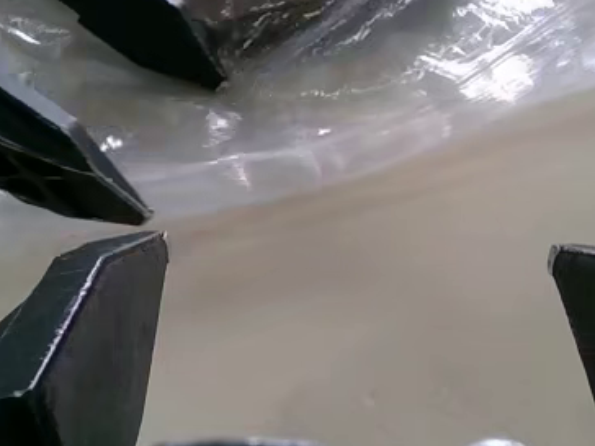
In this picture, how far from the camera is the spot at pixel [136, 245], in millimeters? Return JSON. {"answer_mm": 92}
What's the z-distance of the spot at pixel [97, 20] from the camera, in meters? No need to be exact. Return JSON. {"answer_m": 0.19}
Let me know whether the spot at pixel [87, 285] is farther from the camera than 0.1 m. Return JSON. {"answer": false}
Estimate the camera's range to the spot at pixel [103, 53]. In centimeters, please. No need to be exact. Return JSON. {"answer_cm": 20}
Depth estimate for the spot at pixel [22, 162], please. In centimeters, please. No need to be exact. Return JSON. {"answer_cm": 14}
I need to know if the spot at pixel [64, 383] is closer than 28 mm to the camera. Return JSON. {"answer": false}
